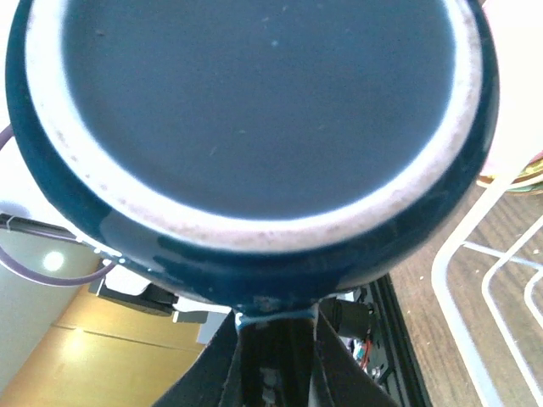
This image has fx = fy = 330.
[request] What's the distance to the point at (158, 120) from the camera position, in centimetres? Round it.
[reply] 6
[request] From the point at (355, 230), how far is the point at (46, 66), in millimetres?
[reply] 68
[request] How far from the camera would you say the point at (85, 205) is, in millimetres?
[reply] 60
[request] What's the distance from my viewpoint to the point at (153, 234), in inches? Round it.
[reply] 2
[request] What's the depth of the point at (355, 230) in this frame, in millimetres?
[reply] 61
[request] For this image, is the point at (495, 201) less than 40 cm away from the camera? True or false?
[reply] True.
